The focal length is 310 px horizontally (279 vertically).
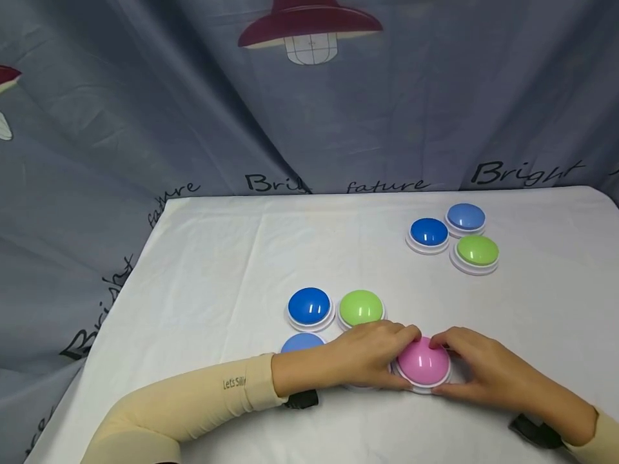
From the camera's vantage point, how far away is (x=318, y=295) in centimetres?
53.8

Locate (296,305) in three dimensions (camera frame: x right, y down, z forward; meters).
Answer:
(-0.021, 0.142, 0.539)

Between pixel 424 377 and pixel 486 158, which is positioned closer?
pixel 424 377

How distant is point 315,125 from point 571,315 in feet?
1.825

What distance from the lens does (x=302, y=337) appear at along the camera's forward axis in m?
0.490

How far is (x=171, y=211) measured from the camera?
2.499ft

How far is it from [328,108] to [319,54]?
0.090m

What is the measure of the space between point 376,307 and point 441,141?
0.384 metres

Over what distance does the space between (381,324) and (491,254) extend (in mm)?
285

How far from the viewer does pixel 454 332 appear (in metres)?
0.410

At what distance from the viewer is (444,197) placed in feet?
2.237

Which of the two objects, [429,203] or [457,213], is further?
[429,203]

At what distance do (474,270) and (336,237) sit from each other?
27.7cm

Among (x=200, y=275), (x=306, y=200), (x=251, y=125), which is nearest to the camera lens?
(x=251, y=125)

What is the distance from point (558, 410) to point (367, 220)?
449 millimetres

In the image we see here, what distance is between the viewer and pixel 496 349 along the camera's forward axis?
0.367 meters

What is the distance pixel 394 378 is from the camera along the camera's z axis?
40.6cm

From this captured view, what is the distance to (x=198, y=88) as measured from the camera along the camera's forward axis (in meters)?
0.519

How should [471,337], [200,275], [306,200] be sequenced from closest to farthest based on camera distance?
[471,337]
[200,275]
[306,200]

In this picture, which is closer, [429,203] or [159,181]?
[429,203]

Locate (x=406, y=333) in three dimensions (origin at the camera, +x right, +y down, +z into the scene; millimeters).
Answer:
(130, 151, 399)

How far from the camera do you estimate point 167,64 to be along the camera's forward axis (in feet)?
1.603

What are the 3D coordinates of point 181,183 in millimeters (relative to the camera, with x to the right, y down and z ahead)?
(-304, -128, 762)
